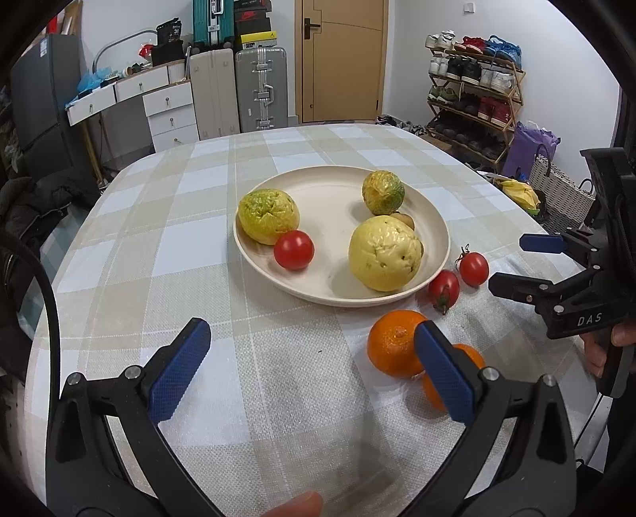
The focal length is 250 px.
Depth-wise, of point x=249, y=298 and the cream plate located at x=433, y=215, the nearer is point x=249, y=298.
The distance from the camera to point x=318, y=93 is 222.0 cm.
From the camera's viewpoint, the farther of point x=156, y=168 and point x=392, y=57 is point x=392, y=57.
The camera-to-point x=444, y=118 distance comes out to 163.8 cm.
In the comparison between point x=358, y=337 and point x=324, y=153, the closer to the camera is point x=358, y=337.
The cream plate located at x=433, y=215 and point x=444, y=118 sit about 200.5 cm from each other.
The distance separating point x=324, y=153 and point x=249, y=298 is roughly 34.7 cm.
